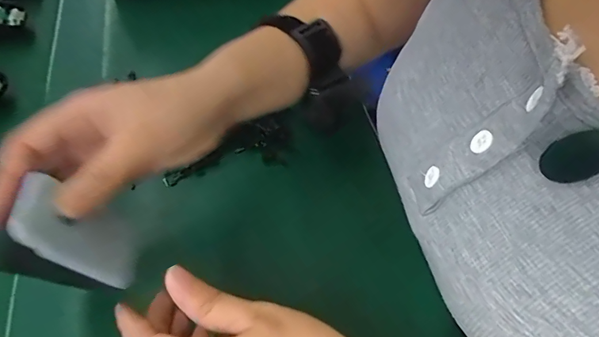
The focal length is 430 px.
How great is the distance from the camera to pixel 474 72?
210mm

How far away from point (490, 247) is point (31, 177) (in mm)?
224

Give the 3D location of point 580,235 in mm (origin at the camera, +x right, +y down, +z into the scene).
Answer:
(102, 24, 155)

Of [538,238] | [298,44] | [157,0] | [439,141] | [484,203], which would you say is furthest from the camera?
[157,0]

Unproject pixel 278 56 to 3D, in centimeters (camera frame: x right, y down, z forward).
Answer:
(-1.5, -8.1, 31.0)

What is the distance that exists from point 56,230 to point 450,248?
0.19 meters

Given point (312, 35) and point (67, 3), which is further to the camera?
point (67, 3)

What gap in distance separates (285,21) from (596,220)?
25.0 centimetres

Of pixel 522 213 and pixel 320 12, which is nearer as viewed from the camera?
pixel 522 213

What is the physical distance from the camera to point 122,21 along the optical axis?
0.45 metres

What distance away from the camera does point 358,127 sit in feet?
1.29

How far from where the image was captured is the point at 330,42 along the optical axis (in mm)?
341

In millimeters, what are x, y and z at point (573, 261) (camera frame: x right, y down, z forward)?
(101, 34, 157)

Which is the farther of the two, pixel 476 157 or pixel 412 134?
pixel 412 134

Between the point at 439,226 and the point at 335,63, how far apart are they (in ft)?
0.60

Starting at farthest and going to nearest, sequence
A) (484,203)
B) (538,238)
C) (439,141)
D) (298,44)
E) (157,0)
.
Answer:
(157,0)
(298,44)
(439,141)
(484,203)
(538,238)

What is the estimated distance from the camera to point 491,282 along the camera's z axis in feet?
0.60

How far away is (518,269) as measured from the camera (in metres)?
0.17

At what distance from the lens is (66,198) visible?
223 millimetres

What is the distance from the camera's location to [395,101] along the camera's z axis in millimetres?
259

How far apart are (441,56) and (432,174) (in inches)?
2.59

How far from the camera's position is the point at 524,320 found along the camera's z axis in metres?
0.17

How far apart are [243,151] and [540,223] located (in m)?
0.26
